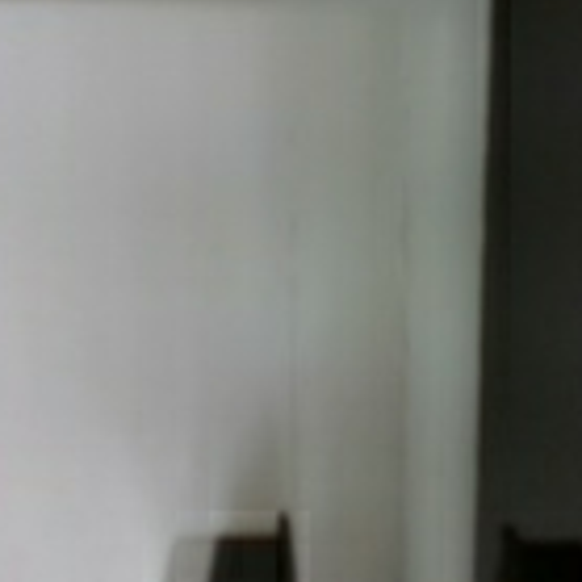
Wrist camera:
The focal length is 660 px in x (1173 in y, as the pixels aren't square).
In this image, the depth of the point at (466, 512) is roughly 8 inches.
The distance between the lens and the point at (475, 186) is 7 inches.
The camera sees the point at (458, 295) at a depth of 7 inches.
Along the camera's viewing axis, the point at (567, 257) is 7 inches out.
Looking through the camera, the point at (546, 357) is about 7 inches away.
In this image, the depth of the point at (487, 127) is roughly 7 inches.
